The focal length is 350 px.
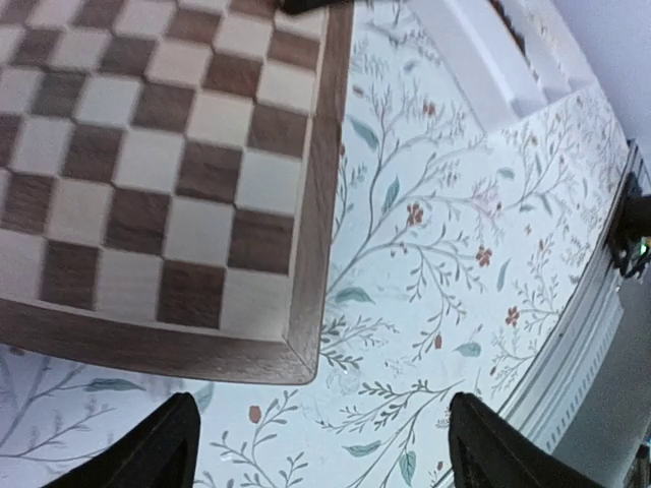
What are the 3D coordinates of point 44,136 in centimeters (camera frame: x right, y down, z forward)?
(-13.8, -5.1, 12.9)

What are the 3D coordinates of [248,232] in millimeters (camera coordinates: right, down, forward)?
(-35, -3, 163)

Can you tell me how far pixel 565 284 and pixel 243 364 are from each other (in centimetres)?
32.0

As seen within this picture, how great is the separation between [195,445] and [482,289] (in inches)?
8.99

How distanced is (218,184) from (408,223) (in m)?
0.128

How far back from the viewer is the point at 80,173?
135mm

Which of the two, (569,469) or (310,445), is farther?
(310,445)

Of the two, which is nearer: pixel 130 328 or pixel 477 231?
pixel 130 328

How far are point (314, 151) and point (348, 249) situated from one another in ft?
0.207

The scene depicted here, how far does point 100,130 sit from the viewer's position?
14.0cm

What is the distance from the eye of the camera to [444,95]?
0.256m

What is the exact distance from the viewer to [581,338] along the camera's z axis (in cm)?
30.3

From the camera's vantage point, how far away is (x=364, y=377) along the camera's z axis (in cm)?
20.4

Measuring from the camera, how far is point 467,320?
0.239m

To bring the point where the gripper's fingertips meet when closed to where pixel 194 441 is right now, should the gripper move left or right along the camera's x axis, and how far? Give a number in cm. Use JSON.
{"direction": "left", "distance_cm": 4.1}

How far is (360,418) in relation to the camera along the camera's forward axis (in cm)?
20.1

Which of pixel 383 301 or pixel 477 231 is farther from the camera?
pixel 477 231

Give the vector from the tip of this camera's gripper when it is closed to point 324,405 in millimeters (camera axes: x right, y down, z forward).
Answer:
(1, 48, 99)

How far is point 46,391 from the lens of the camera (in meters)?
0.136

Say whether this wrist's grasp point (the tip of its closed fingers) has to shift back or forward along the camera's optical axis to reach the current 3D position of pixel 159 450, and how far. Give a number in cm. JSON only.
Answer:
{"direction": "back", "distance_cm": 2.4}

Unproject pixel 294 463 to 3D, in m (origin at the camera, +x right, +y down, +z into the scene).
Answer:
(-0.017, 0.137, 0.182)

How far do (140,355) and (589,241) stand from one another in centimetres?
44.3

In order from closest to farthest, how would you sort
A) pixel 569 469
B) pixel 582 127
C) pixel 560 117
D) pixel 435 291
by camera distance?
pixel 569 469
pixel 435 291
pixel 560 117
pixel 582 127

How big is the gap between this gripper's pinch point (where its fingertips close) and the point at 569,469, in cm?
6.8

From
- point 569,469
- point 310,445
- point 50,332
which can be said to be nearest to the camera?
point 569,469

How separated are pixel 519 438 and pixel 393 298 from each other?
0.509ft

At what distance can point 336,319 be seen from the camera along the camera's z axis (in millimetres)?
202
